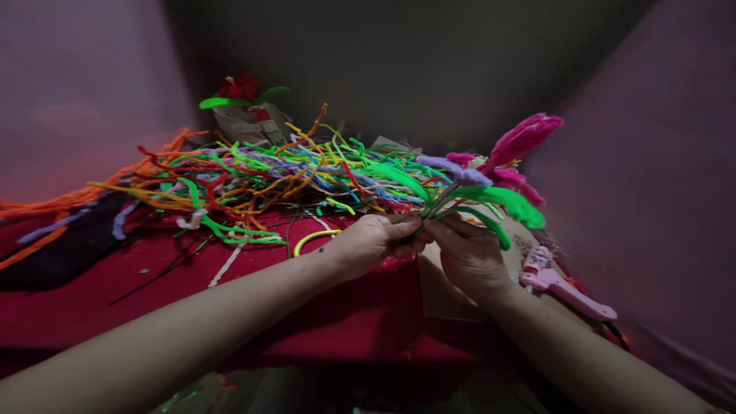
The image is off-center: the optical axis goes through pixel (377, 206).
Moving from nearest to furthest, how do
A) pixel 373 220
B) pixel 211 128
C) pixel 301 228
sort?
pixel 373 220
pixel 301 228
pixel 211 128

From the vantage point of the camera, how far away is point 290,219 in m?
0.295

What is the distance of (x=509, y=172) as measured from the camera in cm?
13.1

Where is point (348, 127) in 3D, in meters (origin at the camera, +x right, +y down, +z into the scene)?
(-0.080, -0.290, 0.503)

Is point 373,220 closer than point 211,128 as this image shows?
Yes

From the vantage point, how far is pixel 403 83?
2.001ft

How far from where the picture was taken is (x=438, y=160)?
14.9cm

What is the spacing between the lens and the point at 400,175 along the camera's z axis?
0.193 meters

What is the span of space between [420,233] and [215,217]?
0.963 feet

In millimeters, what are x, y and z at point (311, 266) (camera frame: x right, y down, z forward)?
(-58, 69, 159)

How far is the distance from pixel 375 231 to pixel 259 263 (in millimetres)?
177

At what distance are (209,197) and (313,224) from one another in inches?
5.60

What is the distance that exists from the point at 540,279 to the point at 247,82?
71.5 centimetres

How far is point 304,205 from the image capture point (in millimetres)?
325

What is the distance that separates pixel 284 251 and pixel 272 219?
0.258 feet

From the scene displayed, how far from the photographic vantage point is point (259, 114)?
406mm

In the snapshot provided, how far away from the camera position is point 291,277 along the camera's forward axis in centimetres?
15.5

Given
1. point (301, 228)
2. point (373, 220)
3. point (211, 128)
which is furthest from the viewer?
point (211, 128)

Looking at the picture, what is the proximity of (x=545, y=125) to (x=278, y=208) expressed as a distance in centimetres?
35.5

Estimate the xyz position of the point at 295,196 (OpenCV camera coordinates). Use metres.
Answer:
(-0.154, -0.026, 0.341)

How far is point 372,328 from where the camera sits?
0.197 meters

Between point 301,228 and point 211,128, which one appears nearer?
point 301,228
